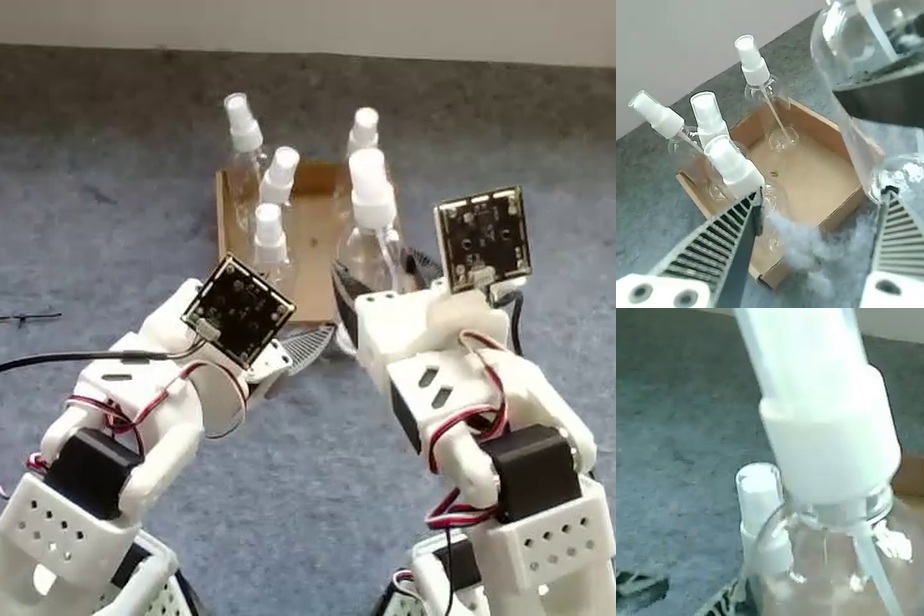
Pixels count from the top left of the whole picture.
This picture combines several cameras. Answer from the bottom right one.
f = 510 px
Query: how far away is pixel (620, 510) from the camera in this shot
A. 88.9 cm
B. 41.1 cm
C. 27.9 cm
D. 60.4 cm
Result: B
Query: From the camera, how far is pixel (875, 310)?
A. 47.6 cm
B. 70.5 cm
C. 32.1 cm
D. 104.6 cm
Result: A
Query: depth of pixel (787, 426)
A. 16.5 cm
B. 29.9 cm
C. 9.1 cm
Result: C
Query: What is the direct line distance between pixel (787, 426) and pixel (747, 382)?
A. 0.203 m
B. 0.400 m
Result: B
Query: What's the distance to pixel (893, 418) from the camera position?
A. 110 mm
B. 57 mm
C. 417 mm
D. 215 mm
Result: C
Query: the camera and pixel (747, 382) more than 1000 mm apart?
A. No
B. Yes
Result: A
